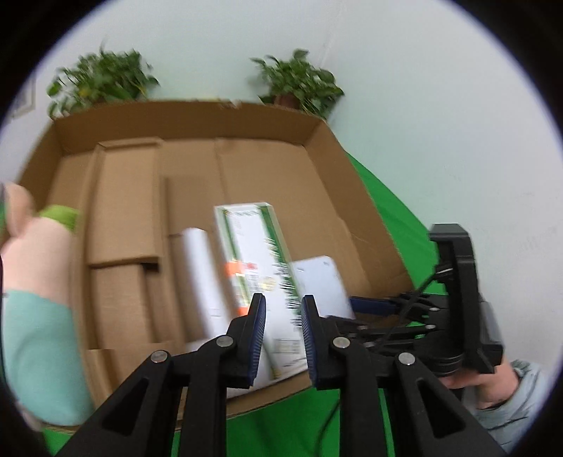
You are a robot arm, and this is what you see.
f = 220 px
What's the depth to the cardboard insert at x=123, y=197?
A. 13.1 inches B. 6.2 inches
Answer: B.
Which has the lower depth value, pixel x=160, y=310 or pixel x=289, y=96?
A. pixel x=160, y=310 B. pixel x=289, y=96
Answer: A.
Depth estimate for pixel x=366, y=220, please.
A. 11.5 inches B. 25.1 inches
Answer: A.
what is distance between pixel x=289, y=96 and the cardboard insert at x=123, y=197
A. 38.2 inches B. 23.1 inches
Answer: A.
